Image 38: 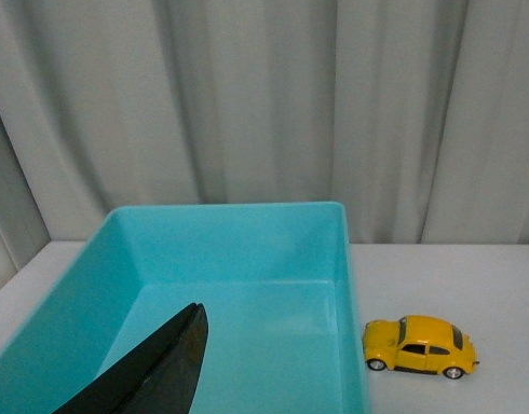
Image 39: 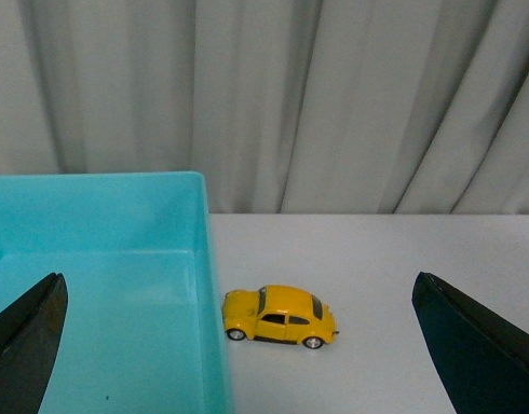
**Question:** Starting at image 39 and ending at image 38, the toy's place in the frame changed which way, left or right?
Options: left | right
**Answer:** right

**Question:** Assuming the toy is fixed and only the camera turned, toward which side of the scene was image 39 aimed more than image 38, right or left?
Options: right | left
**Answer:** right

